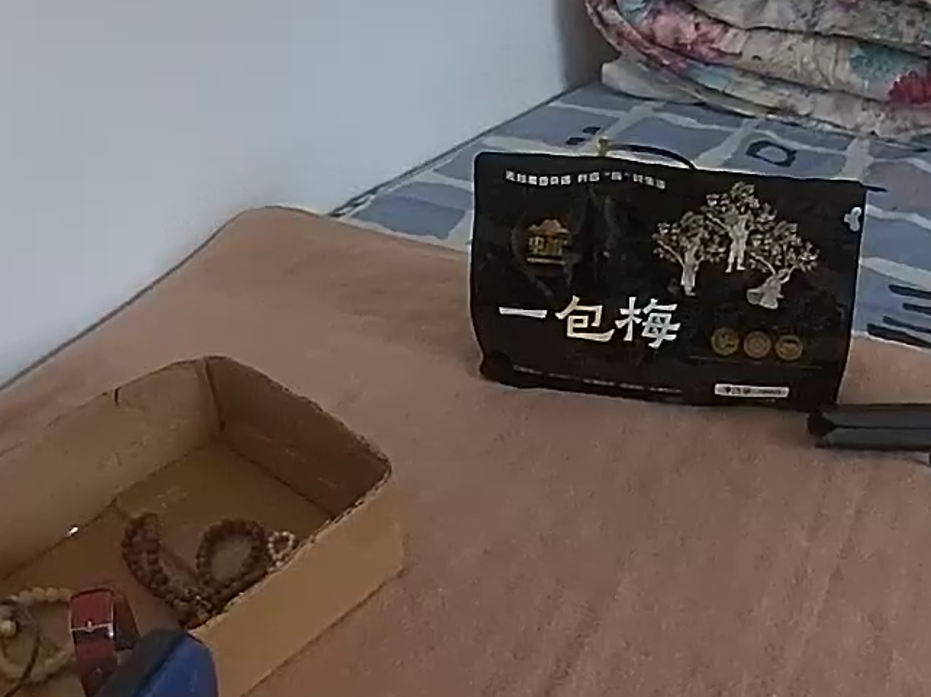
### Say someone nudges the black snack bag @ (622, 276) straight toward the middle of the picture. Would it slide left or right?
left

### Would rotating the camera to the right push the black snack bag @ (622, 276) further from the centre of view?
no

